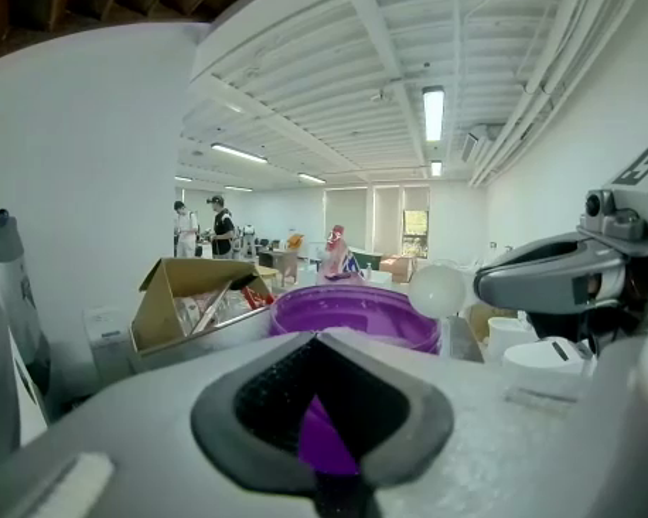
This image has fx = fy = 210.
How far off is the point at (x=476, y=275) from whoever took this picture? Tell me briefly. Its depth is about 14.4 cm.
Which lies at a shorter distance from the camera: the point at (x=159, y=98) or the point at (x=280, y=246)? Tell me briefly. The point at (x=159, y=98) is closer to the camera.
Checking: how far is the point at (x=436, y=288) from my camera right now? Tell me briefly. 15.7 cm or so.
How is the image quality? Brightly lit, slightly soft, with wide-angle distortion.
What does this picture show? It shows a wide-angle view from a gripper facing a purple tub and an open cardboard box in a large white room.
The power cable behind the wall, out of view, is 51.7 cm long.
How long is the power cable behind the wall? The power cable behind the wall is 51.7 cm long.
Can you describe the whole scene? A dark gripper is in the foreground, with a purple tub and an open cardboard box full of items just beyond it. Another robotic gripper reaches in from the right, near some white containers. Behind them is a white room with ceiling lights, windows with blinds, and two people standing on the left.
